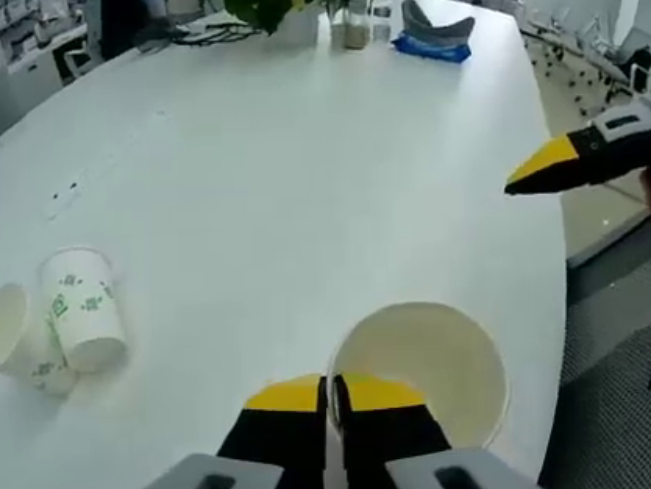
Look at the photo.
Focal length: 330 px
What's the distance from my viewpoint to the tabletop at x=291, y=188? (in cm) About 34.7 cm
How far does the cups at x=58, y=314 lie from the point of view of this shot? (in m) About 0.182 m
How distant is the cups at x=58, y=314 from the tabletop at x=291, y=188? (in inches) About 10.1 in
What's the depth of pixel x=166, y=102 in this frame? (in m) About 0.507 m
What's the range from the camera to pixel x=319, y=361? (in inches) About 9.0 in
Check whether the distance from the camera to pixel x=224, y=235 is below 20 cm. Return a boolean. False
